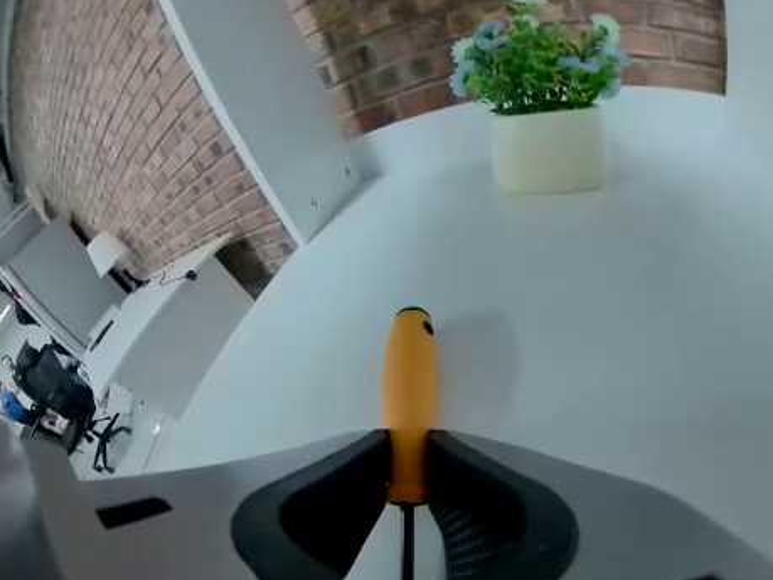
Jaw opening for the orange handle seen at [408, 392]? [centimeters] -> 2.7 cm
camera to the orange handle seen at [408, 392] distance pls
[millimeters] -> 114 mm
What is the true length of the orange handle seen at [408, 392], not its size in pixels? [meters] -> 0.095 m
